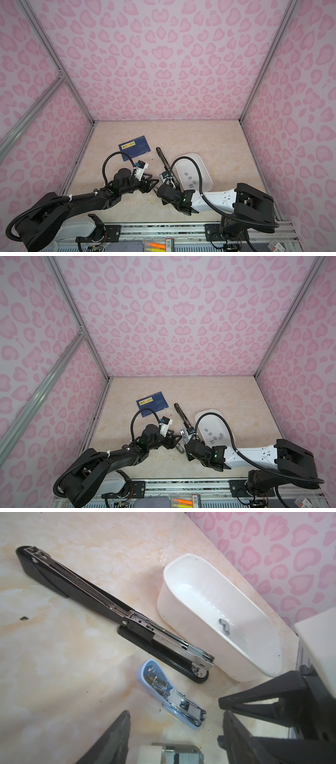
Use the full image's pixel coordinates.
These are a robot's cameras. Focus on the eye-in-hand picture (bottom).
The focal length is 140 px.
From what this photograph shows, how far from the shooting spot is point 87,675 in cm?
16.3

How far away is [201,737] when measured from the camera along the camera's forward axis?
0.181 metres

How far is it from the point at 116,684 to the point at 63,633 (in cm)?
8.4

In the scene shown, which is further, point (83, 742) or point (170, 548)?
point (170, 548)

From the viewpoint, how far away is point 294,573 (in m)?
0.499

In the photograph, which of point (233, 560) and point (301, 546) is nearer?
point (301, 546)

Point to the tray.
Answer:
[171, 614]

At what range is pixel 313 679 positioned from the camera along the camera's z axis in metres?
0.114

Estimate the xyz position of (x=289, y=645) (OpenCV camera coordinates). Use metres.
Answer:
(0.393, 0.022, 0.435)

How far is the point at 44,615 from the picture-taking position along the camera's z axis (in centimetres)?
17.5

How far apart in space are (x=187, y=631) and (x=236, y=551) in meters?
0.572

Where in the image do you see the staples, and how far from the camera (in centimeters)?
(226, 626), 31.8 centimeters

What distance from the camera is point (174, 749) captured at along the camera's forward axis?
150mm

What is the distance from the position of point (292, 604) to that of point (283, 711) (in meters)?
0.590

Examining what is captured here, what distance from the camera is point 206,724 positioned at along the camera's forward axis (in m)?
0.191

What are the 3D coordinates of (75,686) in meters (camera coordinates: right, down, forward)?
(-0.096, 0.047, 0.153)

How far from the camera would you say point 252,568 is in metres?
0.581

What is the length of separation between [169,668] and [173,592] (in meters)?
0.103

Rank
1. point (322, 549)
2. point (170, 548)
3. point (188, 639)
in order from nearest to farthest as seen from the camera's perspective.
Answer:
point (188, 639), point (170, 548), point (322, 549)
